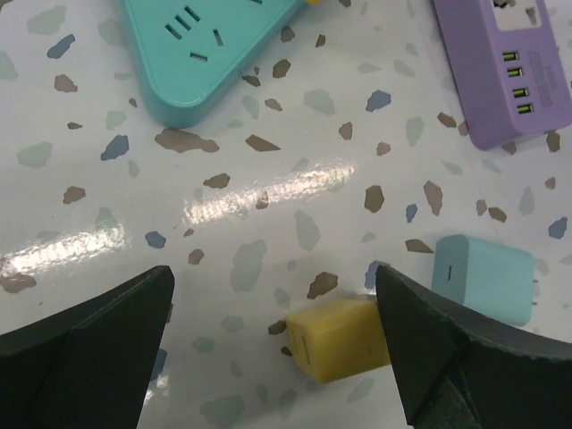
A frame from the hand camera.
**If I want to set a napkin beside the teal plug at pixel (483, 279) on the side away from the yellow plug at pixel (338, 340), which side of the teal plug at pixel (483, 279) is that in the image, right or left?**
right

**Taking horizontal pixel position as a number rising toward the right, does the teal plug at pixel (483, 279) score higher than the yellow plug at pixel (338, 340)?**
yes

